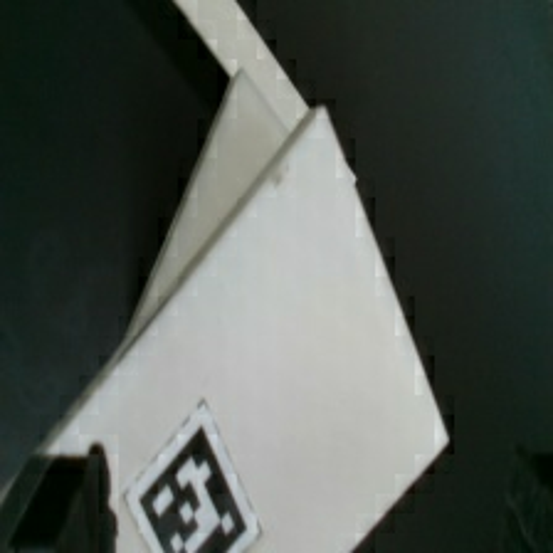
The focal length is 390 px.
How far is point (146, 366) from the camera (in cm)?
9.4
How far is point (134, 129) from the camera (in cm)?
24.9
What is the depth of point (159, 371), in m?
0.095
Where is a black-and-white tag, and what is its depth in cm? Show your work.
Location: (191, 497)
Endpoints: (136, 515), (235, 472)
Span in pixels = sqrt((235 - 136)**2 + (515 - 472)**2) = 108 px
Physical span ~ 2.6 cm
Distance from the camera = focal length * physical span / span in pixels = 390 * 2.6 / 108 = 9.4 cm
